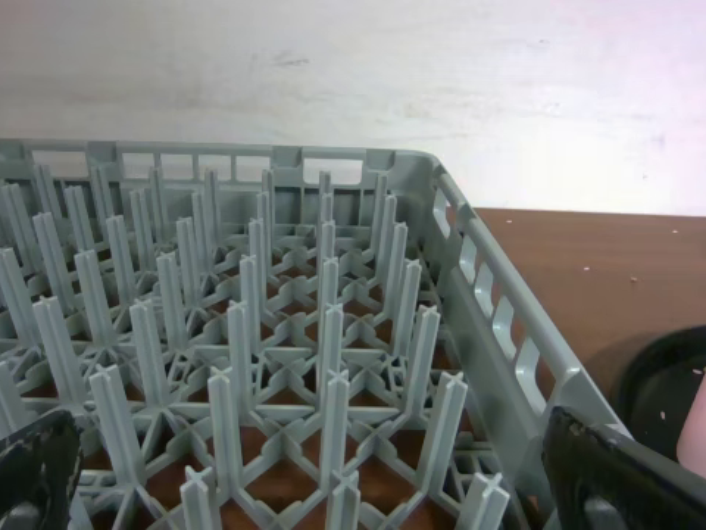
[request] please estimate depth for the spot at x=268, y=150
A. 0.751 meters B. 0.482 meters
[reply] B
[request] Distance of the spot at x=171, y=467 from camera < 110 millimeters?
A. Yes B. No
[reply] B
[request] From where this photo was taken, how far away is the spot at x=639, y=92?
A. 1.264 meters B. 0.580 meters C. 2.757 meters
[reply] B
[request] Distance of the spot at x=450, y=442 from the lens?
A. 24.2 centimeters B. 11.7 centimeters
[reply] A
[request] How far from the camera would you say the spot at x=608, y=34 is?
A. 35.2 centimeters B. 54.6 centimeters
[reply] B
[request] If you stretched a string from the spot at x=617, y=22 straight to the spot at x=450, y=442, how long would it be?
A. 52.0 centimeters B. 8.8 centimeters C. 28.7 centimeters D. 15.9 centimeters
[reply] A
